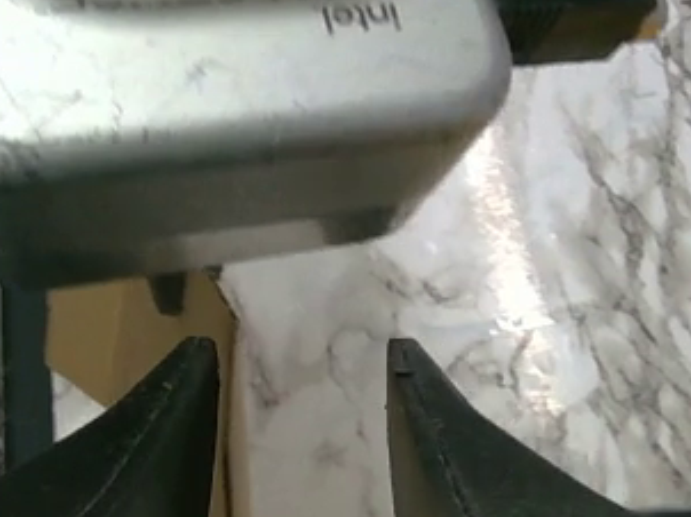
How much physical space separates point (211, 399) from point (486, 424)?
0.157ft

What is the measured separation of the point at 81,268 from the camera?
0.070 m

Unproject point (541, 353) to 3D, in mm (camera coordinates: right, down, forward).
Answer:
(95, 46, 440)

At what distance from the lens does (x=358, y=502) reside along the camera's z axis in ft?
1.419

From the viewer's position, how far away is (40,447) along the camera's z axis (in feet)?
1.532

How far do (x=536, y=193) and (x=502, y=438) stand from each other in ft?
1.234

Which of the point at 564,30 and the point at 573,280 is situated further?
the point at 573,280

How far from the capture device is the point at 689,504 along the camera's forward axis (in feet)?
1.350

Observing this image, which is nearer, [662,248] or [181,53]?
[181,53]

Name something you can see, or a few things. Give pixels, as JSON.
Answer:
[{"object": "cardboard", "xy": [115, 321]}]

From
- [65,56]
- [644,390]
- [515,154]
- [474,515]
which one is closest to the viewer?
[65,56]

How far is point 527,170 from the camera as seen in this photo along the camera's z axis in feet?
1.534

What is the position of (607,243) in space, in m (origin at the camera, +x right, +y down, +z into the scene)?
(0.131, -0.008, 0.450)

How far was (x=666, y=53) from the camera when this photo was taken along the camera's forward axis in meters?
0.475

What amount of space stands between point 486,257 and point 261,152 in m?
0.407

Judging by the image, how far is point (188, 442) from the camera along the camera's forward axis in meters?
0.119

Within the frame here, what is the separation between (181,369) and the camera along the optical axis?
0.419 feet

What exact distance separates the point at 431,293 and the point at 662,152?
0.139 m
